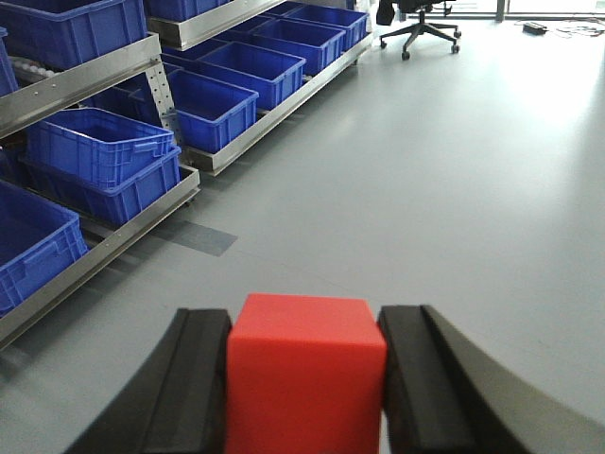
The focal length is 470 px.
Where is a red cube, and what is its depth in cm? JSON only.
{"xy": [303, 374], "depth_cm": 9.7}
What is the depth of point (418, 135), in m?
2.376
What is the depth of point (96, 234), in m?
1.613
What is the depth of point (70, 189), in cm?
168.4
